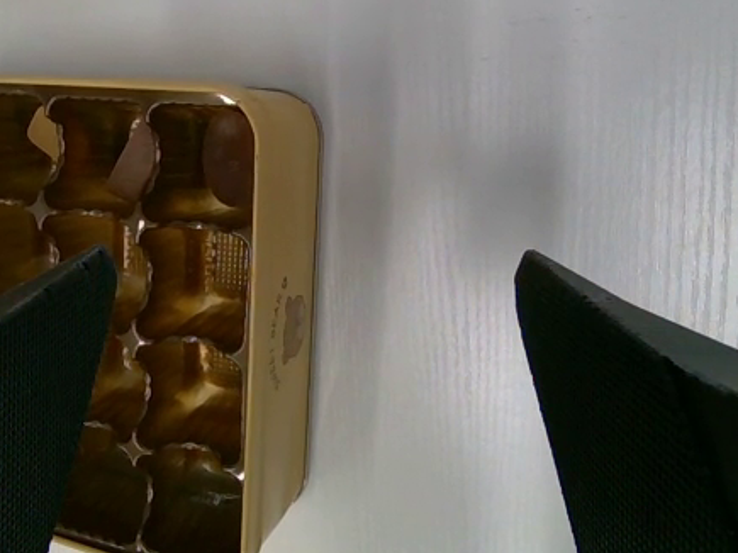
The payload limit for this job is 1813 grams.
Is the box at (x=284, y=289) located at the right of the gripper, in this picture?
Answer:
no
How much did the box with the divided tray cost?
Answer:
Can't tell from the photo.
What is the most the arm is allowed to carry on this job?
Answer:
The arm may carry at most 1813 grams.
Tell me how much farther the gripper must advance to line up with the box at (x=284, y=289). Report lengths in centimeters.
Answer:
4.3
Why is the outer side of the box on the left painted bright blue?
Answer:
The side of the box isn't blue; it is a gold or tan colour.
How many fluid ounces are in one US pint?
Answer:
There are 16 US fluid ounces in one US pint.
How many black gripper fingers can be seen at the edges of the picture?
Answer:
Two black gripper fingers can be seen.
